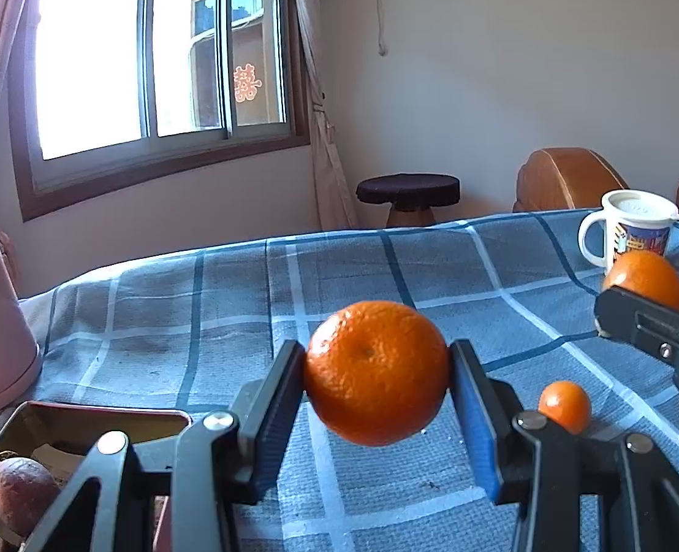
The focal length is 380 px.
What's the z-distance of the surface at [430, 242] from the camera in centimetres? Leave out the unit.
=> 41
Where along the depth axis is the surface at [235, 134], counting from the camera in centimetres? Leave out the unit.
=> 176
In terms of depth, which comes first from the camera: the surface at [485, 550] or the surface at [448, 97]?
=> surface at [485, 550]
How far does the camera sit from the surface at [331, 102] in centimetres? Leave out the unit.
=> 244
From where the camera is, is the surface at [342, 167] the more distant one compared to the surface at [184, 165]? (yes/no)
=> yes
